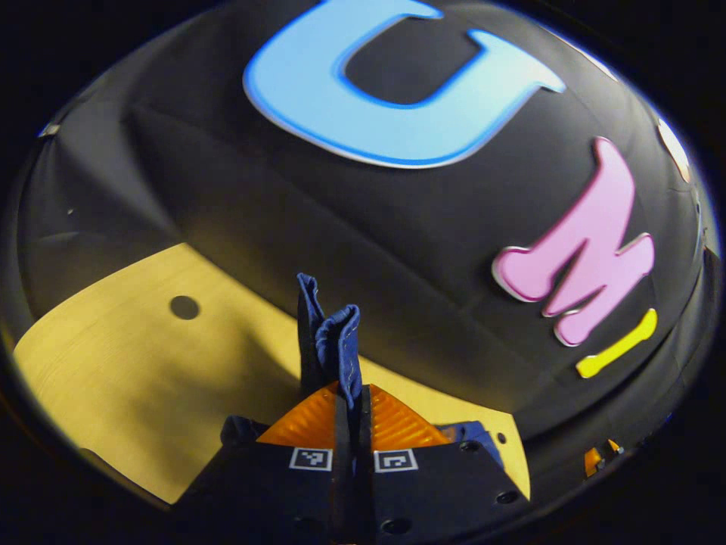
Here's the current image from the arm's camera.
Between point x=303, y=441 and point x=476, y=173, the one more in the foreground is point x=303, y=441.
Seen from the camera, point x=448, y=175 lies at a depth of twenty centimetres.
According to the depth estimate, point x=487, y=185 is nineteen centimetres from the camera.
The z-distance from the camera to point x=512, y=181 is nineteen centimetres.
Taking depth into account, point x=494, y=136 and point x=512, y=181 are five centimetres apart.
